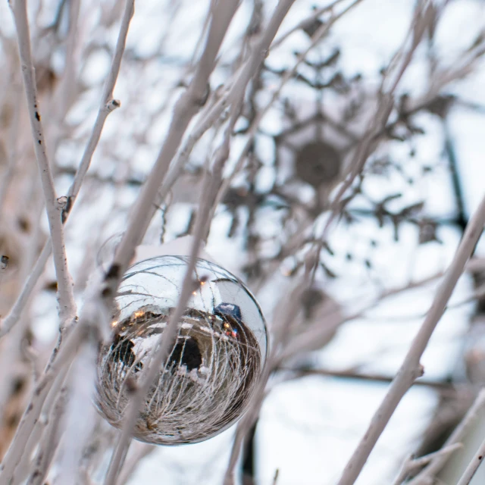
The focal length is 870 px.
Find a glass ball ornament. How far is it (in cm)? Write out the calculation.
Position in the image: (194, 355)
Opposite edges: (161, 443), (204, 260)
Span in pixels = √((204 - 161)² + (443 - 260)²) = 188 px
Physical span ≈ 8.0 cm
Depth = focal length · physical span / span in pixels = 870 · 8.0 / 188 = 37.0 cm
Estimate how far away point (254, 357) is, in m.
0.380
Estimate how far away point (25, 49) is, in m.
0.336
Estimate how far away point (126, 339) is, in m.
0.364
